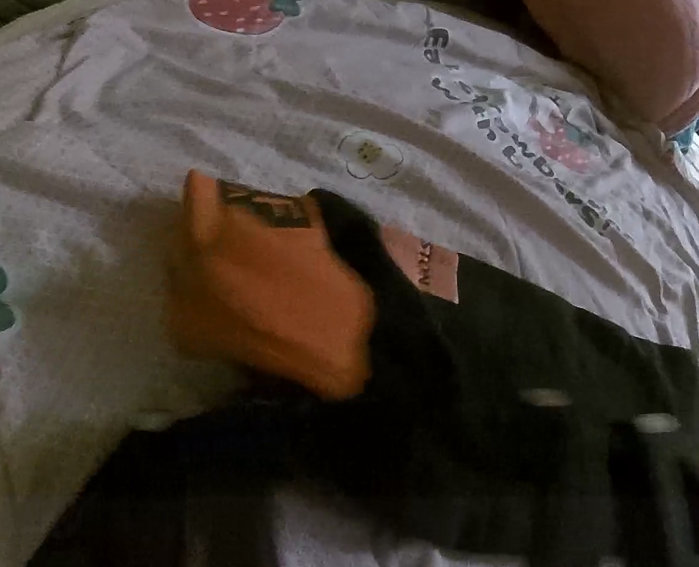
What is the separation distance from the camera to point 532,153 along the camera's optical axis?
0.263 metres

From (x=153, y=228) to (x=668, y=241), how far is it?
431mm

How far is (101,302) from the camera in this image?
0.102 m

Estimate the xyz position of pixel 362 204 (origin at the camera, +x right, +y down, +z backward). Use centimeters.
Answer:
(0.6, -3.5, -16.8)

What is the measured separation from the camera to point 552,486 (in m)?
0.121

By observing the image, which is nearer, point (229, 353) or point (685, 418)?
point (229, 353)

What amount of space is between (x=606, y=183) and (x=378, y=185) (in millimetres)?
260

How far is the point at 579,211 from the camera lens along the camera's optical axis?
239 millimetres

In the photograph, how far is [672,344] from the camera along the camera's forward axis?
0.212 m

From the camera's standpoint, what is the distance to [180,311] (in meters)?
0.107

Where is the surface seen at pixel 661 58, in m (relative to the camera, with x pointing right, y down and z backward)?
(0.408, -0.289, -0.302)

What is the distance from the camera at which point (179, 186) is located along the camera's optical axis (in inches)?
5.16

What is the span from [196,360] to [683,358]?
0.972 ft

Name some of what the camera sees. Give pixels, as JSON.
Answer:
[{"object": "orange cuff", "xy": [275, 292]}]

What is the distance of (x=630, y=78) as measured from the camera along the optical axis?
13.42 inches

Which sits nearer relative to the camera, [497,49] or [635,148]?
[497,49]

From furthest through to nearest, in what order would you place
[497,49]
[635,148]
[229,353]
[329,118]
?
[635,148]
[497,49]
[329,118]
[229,353]

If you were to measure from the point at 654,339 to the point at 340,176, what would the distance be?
24.7 centimetres
